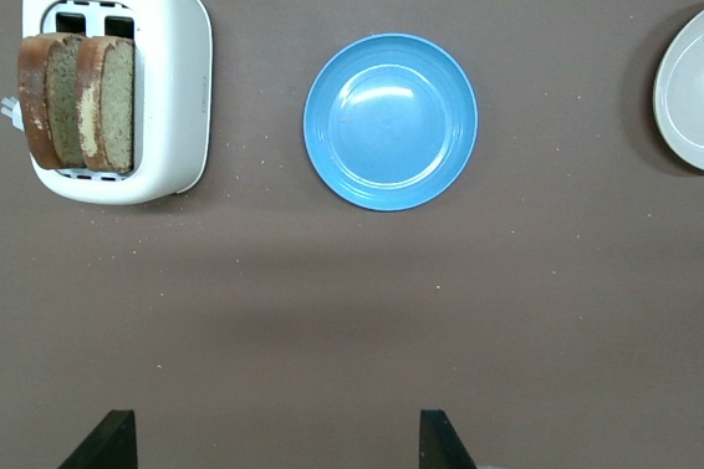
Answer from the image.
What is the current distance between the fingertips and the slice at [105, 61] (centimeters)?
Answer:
The gap is 30.5 cm.
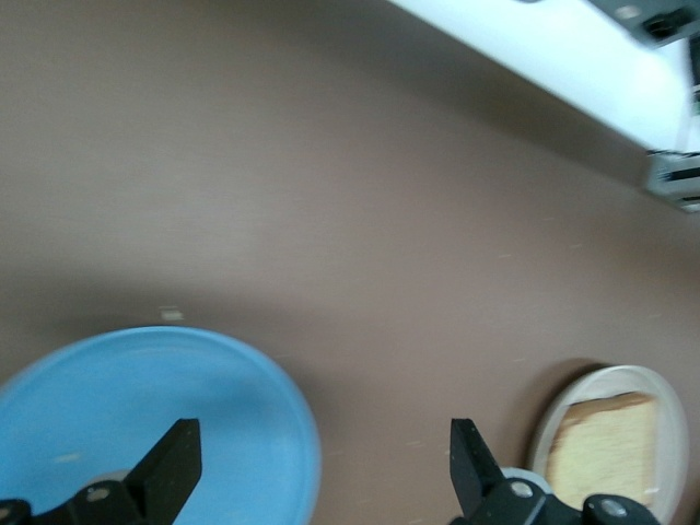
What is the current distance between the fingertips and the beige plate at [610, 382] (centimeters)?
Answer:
The gap is 36.6 cm.
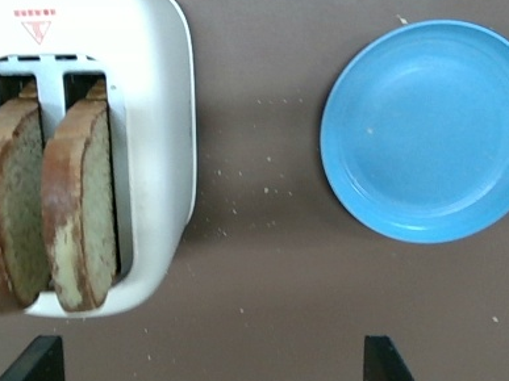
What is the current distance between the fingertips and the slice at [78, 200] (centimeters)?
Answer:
The gap is 11.1 cm.
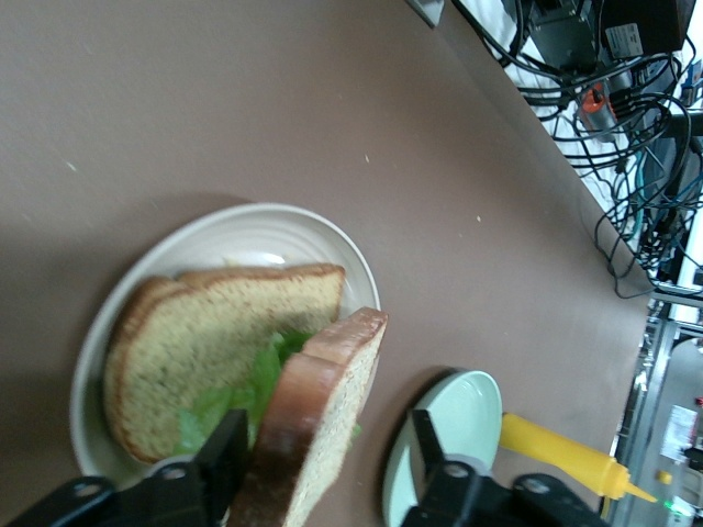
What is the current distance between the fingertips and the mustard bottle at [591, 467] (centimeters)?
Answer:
The gap is 43.1 cm.
